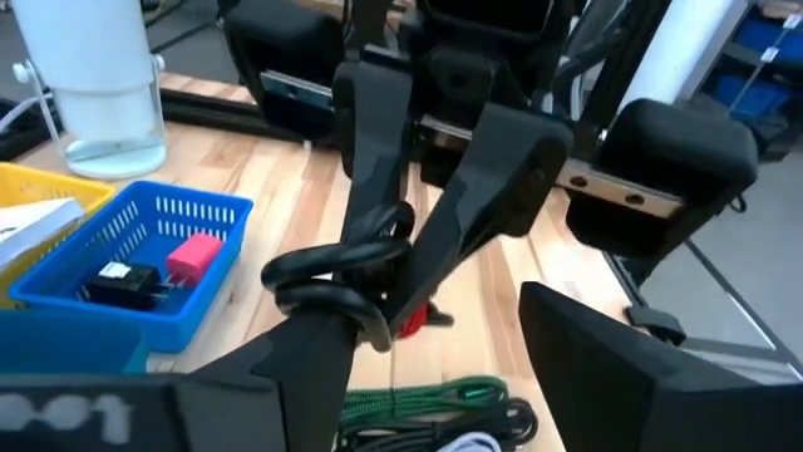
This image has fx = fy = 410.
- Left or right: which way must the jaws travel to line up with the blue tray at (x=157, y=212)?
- Left.
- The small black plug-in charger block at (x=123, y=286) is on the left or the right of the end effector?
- Left.
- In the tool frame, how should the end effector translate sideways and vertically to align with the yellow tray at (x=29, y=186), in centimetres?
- 34.9 cm to the left, 3.2 cm down.
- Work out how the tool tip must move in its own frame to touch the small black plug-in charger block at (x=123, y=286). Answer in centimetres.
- 22.3 cm to the left, 8.9 cm down, 17.5 cm forward.
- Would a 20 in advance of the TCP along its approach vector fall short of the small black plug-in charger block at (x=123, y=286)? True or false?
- False.
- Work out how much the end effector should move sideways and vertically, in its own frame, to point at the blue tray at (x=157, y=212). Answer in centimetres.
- 24.7 cm to the left, 6.1 cm down.
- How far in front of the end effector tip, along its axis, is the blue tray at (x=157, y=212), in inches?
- 10.7 in.
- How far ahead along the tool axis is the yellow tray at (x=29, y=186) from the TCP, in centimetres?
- 25.7 cm.
